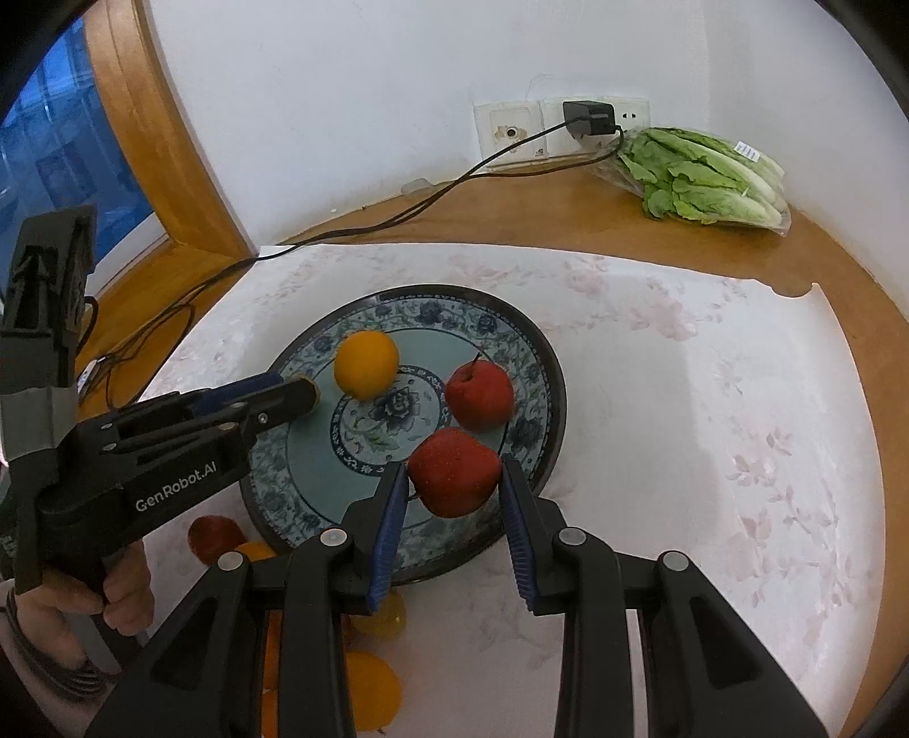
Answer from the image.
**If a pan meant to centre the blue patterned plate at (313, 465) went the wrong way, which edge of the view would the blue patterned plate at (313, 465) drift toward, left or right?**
left

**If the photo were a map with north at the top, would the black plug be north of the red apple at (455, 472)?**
yes

